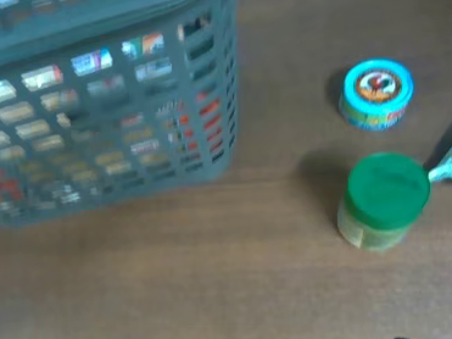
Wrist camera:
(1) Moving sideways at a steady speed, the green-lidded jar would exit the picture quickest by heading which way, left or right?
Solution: right
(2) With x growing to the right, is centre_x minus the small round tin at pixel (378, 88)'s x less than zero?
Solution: yes
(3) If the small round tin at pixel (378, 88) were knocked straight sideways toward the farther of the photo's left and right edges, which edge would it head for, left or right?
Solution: left
